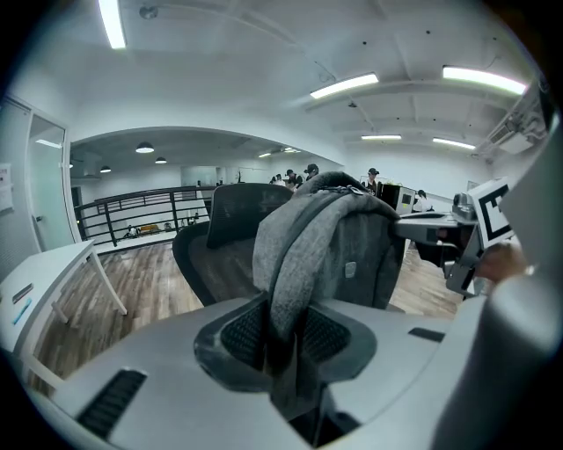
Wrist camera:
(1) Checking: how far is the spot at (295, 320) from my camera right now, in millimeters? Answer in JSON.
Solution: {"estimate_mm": 92}
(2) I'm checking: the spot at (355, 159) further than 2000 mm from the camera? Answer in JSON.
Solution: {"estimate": true}
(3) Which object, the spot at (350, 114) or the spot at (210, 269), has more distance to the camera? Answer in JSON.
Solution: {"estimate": "spot at (350, 114)"}
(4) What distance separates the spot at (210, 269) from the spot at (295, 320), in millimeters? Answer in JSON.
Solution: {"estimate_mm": 339}
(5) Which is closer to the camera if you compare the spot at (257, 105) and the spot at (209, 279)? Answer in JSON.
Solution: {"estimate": "spot at (209, 279)"}
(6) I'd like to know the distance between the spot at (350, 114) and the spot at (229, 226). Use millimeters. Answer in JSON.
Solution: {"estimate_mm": 4885}
